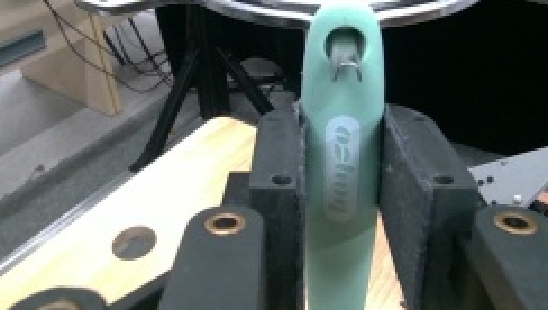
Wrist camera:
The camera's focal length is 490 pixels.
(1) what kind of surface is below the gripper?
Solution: it's a light wooden board or tabletop with a round hole in it.
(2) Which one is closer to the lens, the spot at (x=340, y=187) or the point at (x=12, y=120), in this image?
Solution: The spot at (x=340, y=187).
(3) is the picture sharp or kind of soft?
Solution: a bit soft and low-res
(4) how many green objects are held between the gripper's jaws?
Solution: just one
